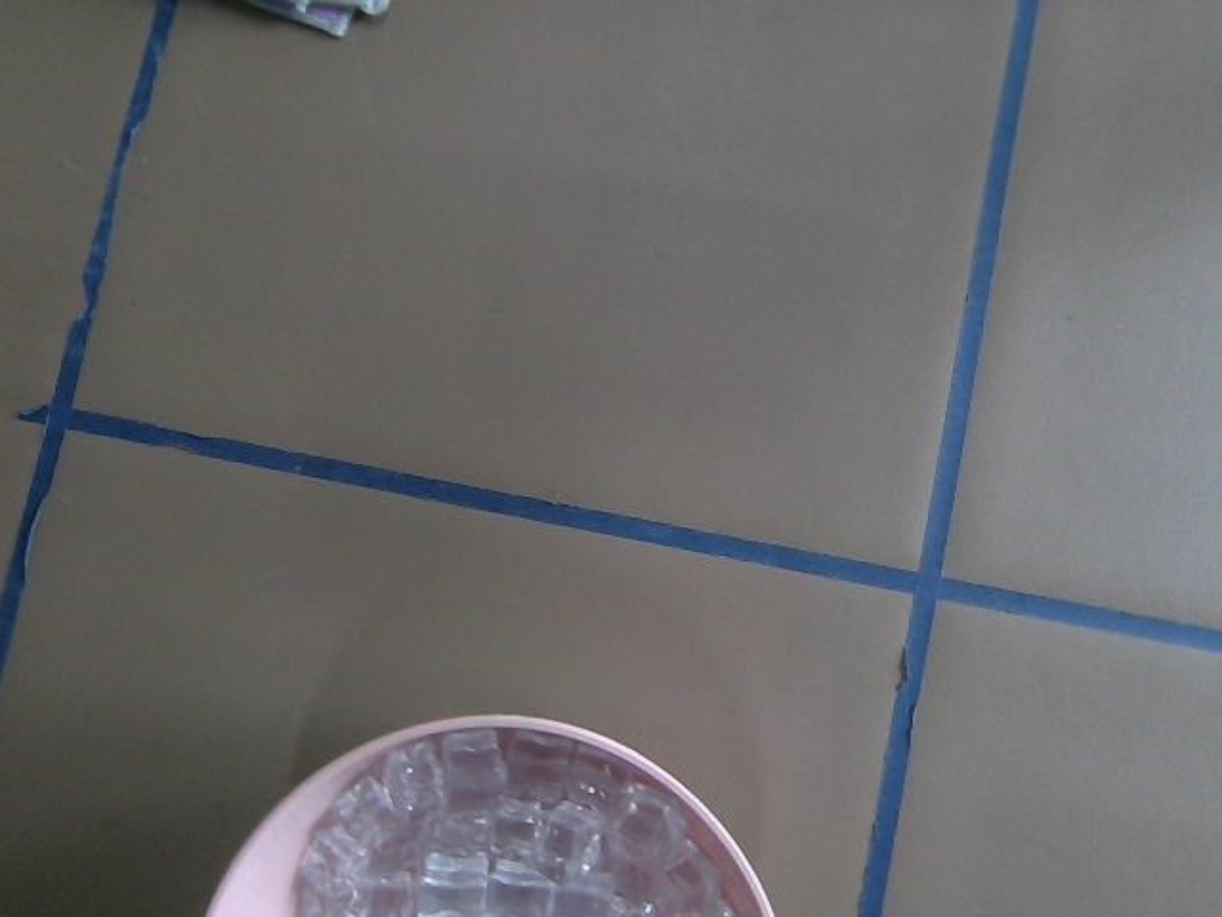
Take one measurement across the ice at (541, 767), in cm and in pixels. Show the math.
Physical size ~ 2.3 cm
Edge pixels: (507, 762), (565, 772)
Size in the image = sqrt((565 - 507)**2 + (772 - 762)**2) = 59 px
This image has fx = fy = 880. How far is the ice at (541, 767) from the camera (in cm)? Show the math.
Depth = focal length * physical size / size in the image = 880 * 2.3 / 59 = 34.3 cm
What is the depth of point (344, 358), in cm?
41.0
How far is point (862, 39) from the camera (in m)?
0.419
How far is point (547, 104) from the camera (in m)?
0.418
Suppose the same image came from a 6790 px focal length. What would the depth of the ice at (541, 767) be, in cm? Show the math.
Depth = focal length * physical size / size in the image = 6790 * 2.3 / 59 = 264.7 cm
